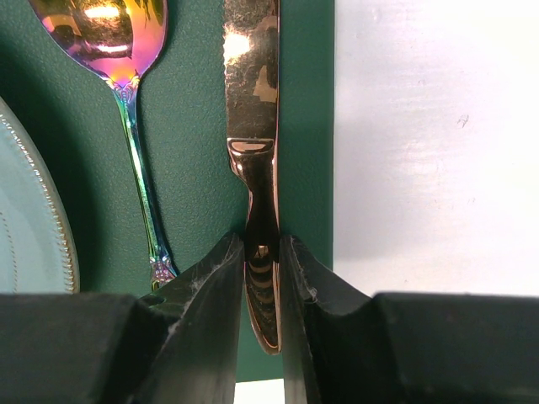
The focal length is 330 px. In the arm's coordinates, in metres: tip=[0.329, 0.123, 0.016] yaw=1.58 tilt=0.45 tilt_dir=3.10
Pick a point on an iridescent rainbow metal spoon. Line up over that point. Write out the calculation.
Iridescent rainbow metal spoon: pixel (114, 37)
Where the gripper would land: (261, 237)
Gap right in the image ≈ -0.047 m
Gap up in the image ≈ 0.082 m
Image right, in the arm's axes = (cos(yaw), sin(yaw)) = (cos(1.58), sin(1.58)) = (-0.009, 1.000)
Image up, in the arm's axes = (-sin(yaw), cos(yaw)) = (-1.000, -0.009)
Move = gap right × image right + gap up × image up = -0.047 × (-0.009, 1.000) + 0.082 × (-1.000, -0.009) = (-0.082, -0.048) m
Target = tip + move = (0.329, 0.123) + (-0.082, -0.048) = (0.247, 0.075) m
Distance to move = √((-0.082)² + (-0.048)²) = 0.095 m
Lined up to begin with (within 0.02 m)? 0.095 ≥ 0.02, so no
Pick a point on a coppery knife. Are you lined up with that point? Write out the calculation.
Coppery knife: pixel (251, 20)
Where the gripper would land: (261, 237)
Gap right in the image ≈ -0.004 m
Gap up in the image ≈ 0.088 m
Image right, in the arm's axes = (cos(yaw), sin(yaw)) = (cos(1.58), sin(1.58)) = (-0.009, 1.000)
Image up, in the arm's axes = (-sin(yaw), cos(yaw)) = (-1.000, -0.009)
Move = gap right × image right + gap up × image up = -0.004 × (-0.009, 1.000) + 0.088 × (-1.000, -0.009) = (-0.088, -0.005) m
Target = tip + move = (0.329, 0.123) + (-0.088, -0.005) = (0.241, 0.118) m
Distance to move = √((-0.088)² + (-0.005)²) = 0.088 m
Lined up (within 0.02 m)? 0.088 ≥ 0.02, so no
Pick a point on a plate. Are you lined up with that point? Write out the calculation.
Plate: pixel (38, 254)
Where the gripper would land: (261, 237)
Gap right in the image ≈ -0.091 m
Gap up in the image ≈ 0.003 m
Image right, in the arm's axes = (cos(yaw), sin(yaw)) = (cos(1.58), sin(1.58)) = (-0.009, 1.000)
Image up, in the arm's axes = (-sin(yaw), cos(yaw)) = (-1.000, -0.009)
Move = gap right × image right + gap up × image up = -0.091 × (-0.009, 1.000) + 0.003 × (-1.000, -0.009) = (-0.002, -0.091) m
Target = tip + move = (0.329, 0.123) + (-0.002, -0.091) = (0.327, 0.032) m
Distance to move = √((-0.002)² + (-0.091)²) = 0.091 m
Lined up (within 0.02 m)? 0.091 ≥ 0.02, so no
